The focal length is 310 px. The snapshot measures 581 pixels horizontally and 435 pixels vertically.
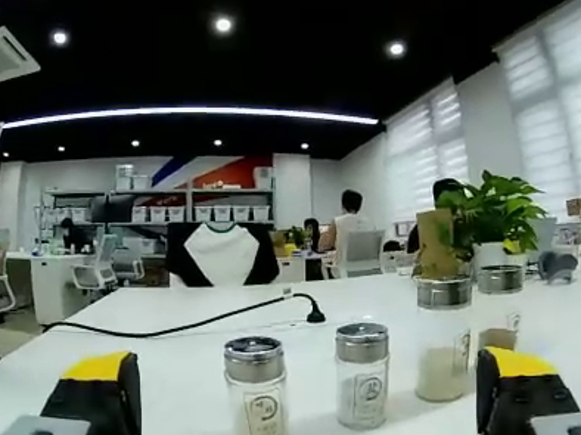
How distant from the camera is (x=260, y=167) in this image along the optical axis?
5384 mm

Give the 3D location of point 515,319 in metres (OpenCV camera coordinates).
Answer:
(0.238, 0.110, 0.254)

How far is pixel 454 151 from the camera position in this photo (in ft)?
9.813

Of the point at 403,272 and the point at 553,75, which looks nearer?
the point at 403,272

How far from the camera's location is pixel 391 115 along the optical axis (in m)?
4.212

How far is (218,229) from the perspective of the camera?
1.283 m

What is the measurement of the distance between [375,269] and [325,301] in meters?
2.089

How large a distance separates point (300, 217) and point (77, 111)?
3.980m

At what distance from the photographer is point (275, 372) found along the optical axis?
7.69 inches

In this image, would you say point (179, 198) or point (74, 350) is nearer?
point (74, 350)

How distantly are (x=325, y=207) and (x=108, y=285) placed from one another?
396.7 cm

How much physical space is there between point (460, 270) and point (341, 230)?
194.9cm

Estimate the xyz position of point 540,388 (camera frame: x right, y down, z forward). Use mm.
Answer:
(75, 53, 60)

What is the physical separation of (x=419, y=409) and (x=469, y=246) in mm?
782

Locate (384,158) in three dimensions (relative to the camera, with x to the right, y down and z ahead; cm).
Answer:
(141.2, -89.9, 450.0)

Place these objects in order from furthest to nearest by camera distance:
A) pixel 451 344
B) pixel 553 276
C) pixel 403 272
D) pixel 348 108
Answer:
pixel 348 108, pixel 403 272, pixel 553 276, pixel 451 344

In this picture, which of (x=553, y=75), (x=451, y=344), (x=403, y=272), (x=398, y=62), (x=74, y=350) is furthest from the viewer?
(x=398, y=62)

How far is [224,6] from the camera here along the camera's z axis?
7.159 ft

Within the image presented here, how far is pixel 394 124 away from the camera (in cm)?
417.2

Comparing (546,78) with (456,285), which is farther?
(546,78)

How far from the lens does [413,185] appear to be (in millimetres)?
3792

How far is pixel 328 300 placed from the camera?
80.5cm

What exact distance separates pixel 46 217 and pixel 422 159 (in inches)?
237.68
